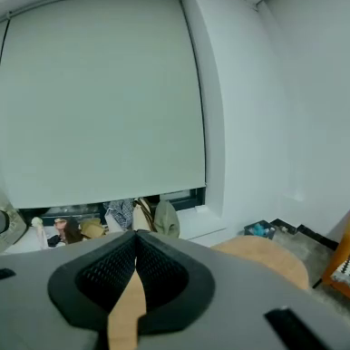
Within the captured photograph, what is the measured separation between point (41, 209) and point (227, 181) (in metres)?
1.729

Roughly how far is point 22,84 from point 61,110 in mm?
441

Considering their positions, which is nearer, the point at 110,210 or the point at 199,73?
the point at 110,210

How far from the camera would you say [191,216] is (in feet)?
4.139

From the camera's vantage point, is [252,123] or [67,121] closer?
[67,121]

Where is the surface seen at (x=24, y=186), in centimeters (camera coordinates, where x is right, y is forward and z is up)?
(-112.6, 66.2, -12.6)

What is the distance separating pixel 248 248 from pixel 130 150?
0.991m

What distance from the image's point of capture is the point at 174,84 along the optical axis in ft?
3.264

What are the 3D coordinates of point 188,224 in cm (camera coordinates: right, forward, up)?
(11.9, 116.0, -41.3)

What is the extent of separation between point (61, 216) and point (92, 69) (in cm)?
134.3

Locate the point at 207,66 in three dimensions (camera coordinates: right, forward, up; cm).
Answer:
(32.2, 96.2, 87.2)

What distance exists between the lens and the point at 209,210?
1318 millimetres

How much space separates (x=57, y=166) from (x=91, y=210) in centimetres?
58.1

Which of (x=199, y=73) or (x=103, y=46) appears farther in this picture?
(x=199, y=73)

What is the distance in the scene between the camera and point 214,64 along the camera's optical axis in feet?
2.950

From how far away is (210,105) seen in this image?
107.7 cm

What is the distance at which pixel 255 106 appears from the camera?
108.9cm

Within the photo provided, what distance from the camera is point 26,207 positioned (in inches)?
27.31

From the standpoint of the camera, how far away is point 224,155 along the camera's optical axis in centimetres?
106.8

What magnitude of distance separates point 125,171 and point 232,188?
863mm

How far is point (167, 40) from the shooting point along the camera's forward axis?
2.906 ft
